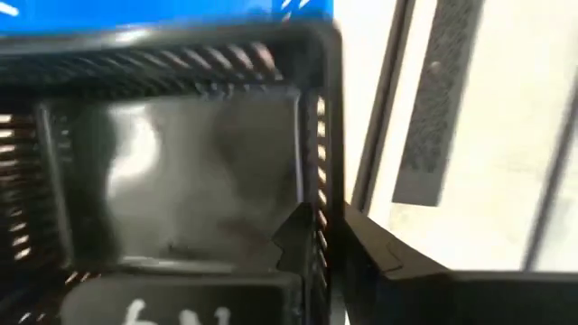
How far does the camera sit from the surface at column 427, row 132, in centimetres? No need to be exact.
55 cm
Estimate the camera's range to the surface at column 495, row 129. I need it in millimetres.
1262 mm
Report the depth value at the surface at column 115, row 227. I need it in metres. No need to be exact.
0.18 m
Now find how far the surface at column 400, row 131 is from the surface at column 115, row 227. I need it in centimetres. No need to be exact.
21 cm
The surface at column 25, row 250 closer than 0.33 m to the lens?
yep
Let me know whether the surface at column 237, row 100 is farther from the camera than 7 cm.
yep
